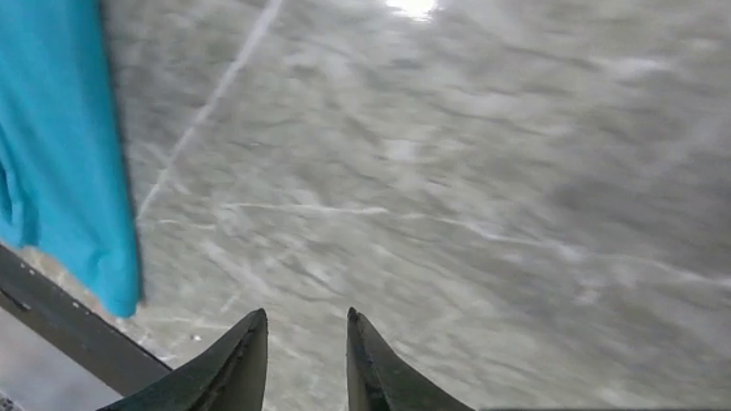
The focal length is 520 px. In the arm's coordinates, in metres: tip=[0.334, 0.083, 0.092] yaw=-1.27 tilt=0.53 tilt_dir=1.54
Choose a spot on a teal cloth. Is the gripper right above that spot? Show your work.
Teal cloth: pixel (4, 95)
Going straight down, the gripper lands at: (410, 191)
Error right in the image ~ -0.250 m
Error up in the image ~ -0.008 m (measured in the arm's xy plane; from this camera angle, the point appears above the landing spot)
Image right, in the arm's axes = (cos(yaw), sin(yaw)) = (cos(-1.27), sin(-1.27)) = (0.296, -0.955)
Image up, in the arm's axes = (-sin(yaw), cos(yaw)) = (0.955, 0.296)
Move = error right * image right + error up * image up = -0.250 * (0.296, -0.955) + (-0.008) * (0.955, 0.296) = (-0.082, 0.236) m
Goal = tip + move = (0.334, 0.083) + (-0.082, 0.236) = (0.252, 0.319) m
Distance to move = sqrt((-0.082)**2 + 0.236**2) = 0.250 m
Lined up (within 0.02 m)? 0.250 >= 0.02, so no
